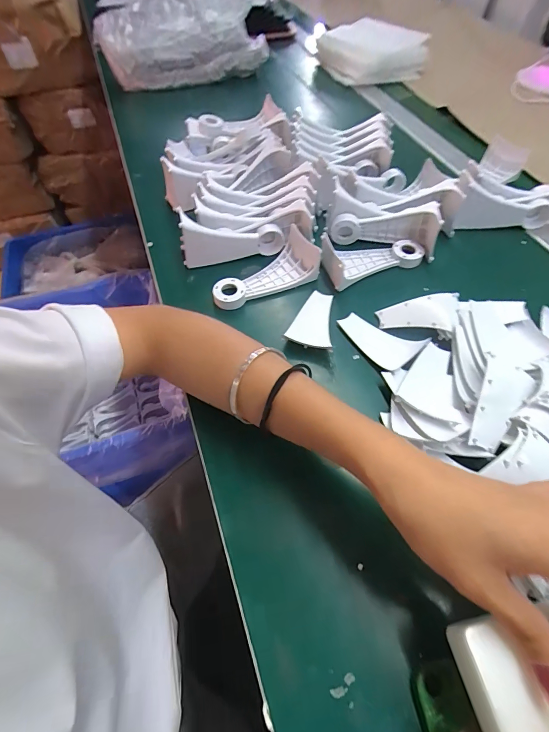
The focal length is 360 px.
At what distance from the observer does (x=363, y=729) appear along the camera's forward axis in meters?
0.209

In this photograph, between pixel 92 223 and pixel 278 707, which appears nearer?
pixel 278 707

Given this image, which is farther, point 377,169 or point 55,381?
point 377,169

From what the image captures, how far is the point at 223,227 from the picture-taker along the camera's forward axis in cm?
39.9

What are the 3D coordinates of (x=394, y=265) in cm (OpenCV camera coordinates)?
(13.6, -11.4, 41.2)

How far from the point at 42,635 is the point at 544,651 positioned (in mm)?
282

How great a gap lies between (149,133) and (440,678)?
101.7 cm

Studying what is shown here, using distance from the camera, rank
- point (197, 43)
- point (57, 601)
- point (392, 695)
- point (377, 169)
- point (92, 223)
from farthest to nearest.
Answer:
point (92, 223) > point (197, 43) > point (377, 169) > point (57, 601) > point (392, 695)

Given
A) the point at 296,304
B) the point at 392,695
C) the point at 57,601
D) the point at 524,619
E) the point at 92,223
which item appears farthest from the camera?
the point at 92,223

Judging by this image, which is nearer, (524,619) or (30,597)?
(524,619)

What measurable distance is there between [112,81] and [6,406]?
2.582 ft

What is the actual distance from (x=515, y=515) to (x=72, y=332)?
27.9 cm

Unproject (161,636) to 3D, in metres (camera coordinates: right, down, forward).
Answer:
(-0.127, 0.303, 0.405)

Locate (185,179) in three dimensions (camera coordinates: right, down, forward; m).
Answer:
(-0.110, -0.231, 0.447)

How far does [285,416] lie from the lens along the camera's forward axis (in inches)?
9.30

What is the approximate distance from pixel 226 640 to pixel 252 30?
1111 mm

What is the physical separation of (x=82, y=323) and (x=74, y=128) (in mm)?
1541

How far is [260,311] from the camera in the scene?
0.390 metres

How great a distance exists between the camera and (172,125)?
784 millimetres

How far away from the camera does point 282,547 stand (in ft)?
0.867

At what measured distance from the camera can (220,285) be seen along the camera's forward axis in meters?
0.386

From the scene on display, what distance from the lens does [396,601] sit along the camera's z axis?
0.238 meters

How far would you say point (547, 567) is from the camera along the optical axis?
6.58 inches
